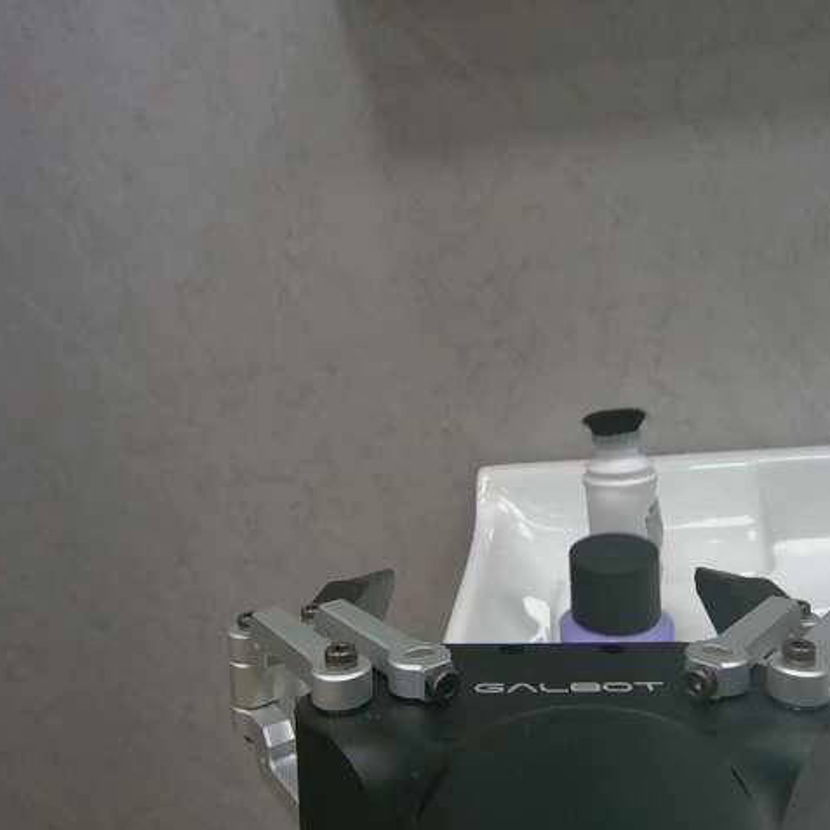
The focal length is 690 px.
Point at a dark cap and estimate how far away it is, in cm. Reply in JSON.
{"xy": [609, 421], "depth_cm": 35.9}
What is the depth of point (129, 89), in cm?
50.3
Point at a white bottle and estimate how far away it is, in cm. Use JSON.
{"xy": [622, 500], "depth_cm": 35.5}
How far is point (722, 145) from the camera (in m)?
0.49
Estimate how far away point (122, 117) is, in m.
0.51
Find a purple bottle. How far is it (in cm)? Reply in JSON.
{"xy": [615, 566], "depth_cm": 24.9}
